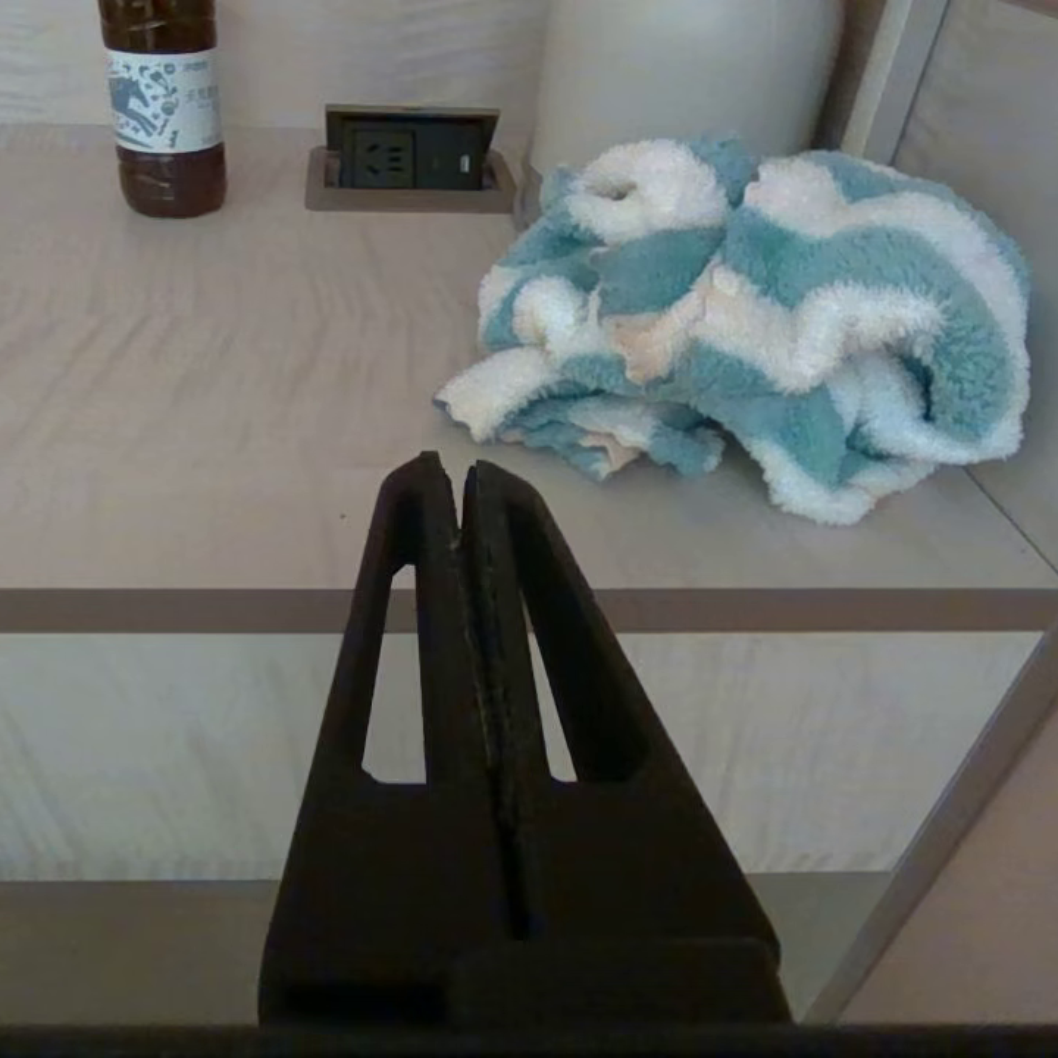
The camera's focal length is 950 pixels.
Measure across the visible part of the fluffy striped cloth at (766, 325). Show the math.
Actual span: about 19.9 cm
Opposite edges: (491, 271), (1028, 377)
Span in the image = sqrt((1028 - 491)^2 + (377 - 271)^2) = 547 px
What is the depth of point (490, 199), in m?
0.59
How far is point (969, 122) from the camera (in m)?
0.36
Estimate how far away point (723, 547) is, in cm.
32.3
